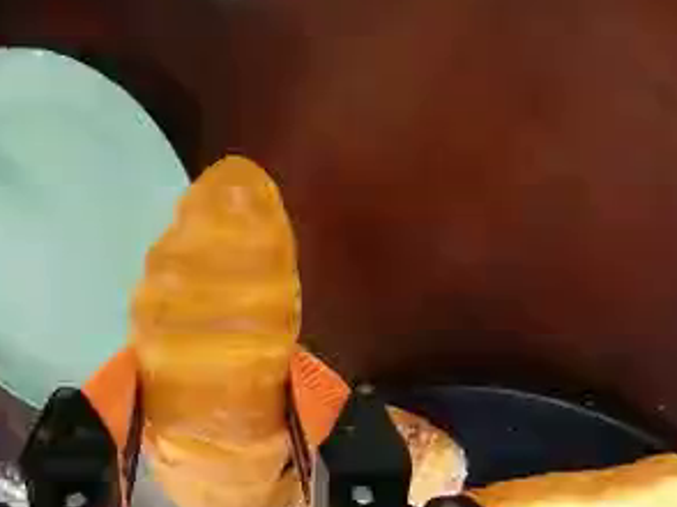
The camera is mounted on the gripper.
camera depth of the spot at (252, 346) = 16.0 cm.
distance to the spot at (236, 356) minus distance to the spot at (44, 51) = -13.7 cm.
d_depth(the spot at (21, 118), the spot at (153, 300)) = 16.3 cm.
